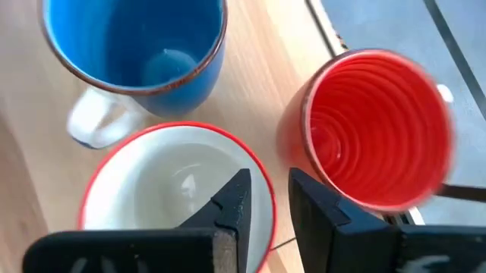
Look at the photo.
how far to strafe and how far to raise or lower to aim at the blue mug seen at (140, 46) -> Left 9.9cm, then up 5.4cm
Estimate the distance from the fingertips to the white handle seen at (96, 102). -> 10.1cm
Find the left/right offset of the red mug seen at (385, 169) relative to the tips of the gripper. -> Right 8.6cm
How far ahead, along the approach direction, is the blue mug seen at (140, 46) from the gripper fingers? -> 11.9cm
